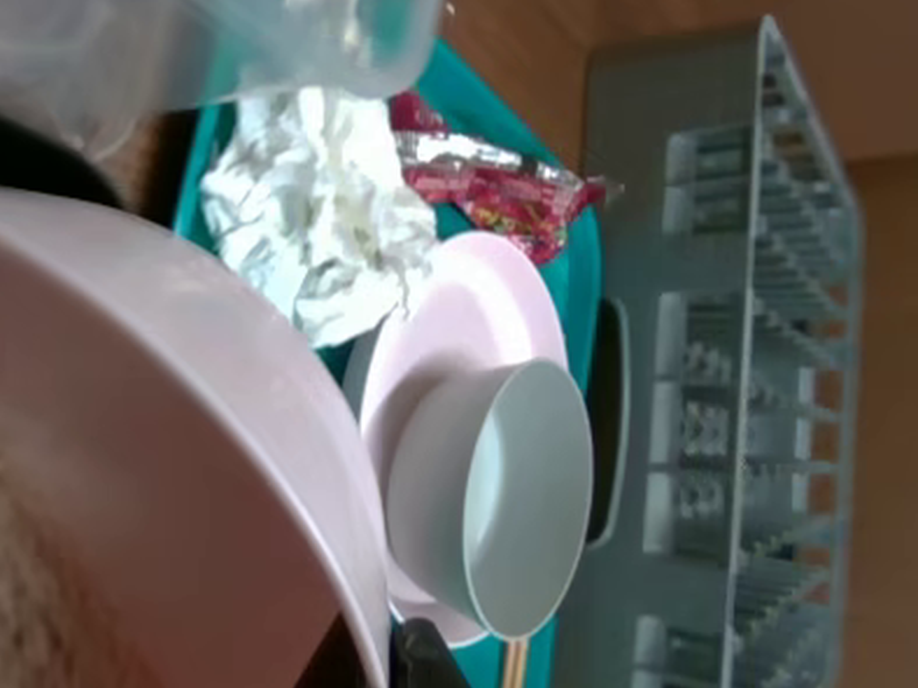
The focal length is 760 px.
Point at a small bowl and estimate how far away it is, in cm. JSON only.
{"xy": [513, 483], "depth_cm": 37.9}
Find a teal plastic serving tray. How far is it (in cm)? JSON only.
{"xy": [457, 92], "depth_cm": 34.2}
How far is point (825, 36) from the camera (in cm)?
68.7
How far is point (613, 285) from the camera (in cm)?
46.4
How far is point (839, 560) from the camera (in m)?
0.788
